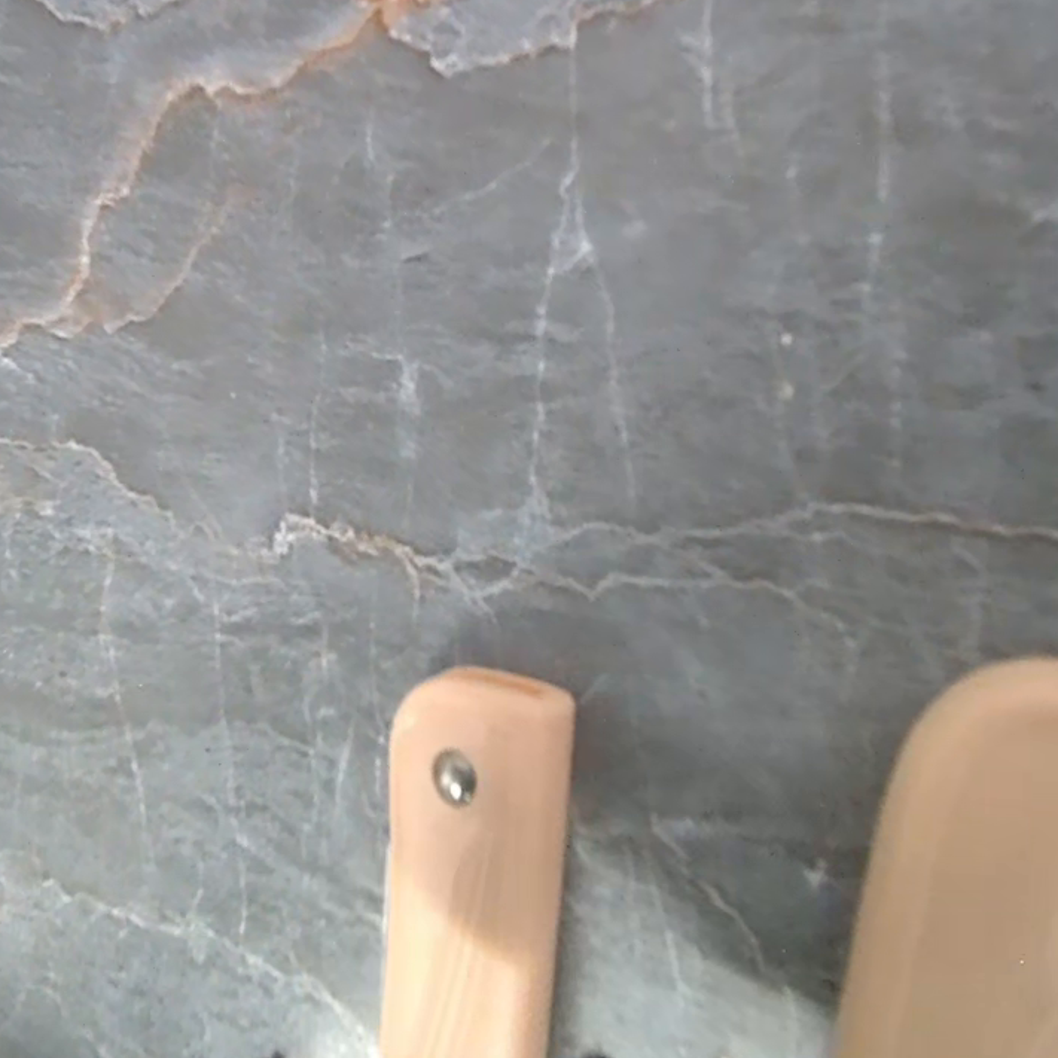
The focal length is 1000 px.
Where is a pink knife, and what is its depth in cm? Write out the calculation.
Location: (479, 923)
Endpoints: (381, 989), (552, 1005)
Size in the image = sqrt((552 - 381)^2 + (1005 - 989)^2) = 172 px
Actual size: about 2.0 cm
Distance from the camera = focal length * actual size / size in the image = 1000 * 2.0 / 172 = 11.6 cm
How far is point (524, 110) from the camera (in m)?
0.123
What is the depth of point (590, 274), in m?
0.119
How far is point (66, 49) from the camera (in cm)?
15.5
